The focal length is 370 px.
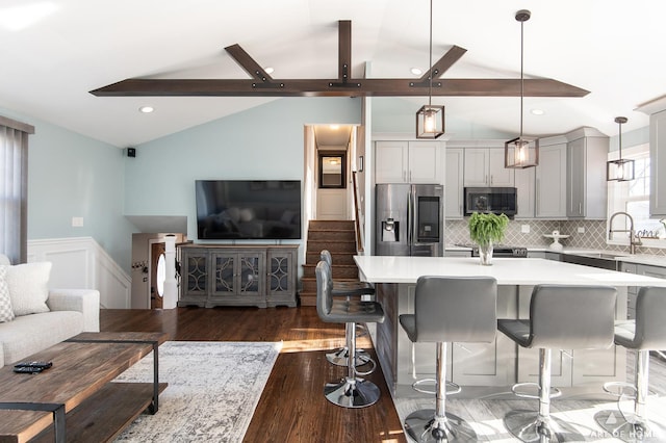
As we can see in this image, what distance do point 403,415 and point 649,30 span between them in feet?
11.5

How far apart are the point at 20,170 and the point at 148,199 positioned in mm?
2118

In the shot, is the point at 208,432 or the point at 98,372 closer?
the point at 98,372

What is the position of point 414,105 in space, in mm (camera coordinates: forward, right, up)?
(6137, 1346, 1911)

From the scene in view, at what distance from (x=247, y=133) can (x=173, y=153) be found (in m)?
1.20

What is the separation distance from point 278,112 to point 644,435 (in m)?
5.49

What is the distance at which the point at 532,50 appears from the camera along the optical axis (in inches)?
143

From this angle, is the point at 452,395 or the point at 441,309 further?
the point at 452,395

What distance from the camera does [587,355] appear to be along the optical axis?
261 centimetres

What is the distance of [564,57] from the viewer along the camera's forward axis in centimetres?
359

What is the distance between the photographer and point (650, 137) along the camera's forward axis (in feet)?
12.0

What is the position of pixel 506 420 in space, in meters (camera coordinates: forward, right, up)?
(2.32, 1.08, -1.24)

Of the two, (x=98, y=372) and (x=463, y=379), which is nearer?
(x=98, y=372)

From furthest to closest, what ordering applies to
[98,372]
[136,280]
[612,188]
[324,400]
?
[136,280] → [612,188] → [324,400] → [98,372]

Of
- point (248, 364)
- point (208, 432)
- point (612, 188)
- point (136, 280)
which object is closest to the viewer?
point (208, 432)

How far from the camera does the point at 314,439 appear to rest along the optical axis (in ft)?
6.92

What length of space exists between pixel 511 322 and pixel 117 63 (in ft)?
13.1

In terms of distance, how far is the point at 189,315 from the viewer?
4.91m

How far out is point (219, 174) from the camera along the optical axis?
5891mm

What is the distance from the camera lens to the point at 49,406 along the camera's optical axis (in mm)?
1495

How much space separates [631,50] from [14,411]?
4.80m

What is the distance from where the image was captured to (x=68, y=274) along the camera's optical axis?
15.2 feet

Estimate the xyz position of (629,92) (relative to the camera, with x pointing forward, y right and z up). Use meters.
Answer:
(3.81, 3.03, 1.33)
